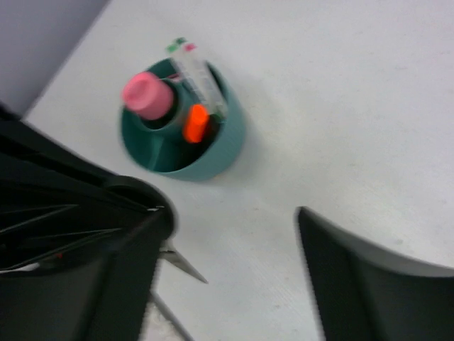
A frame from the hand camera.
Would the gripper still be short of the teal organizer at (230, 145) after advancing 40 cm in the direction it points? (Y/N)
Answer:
N
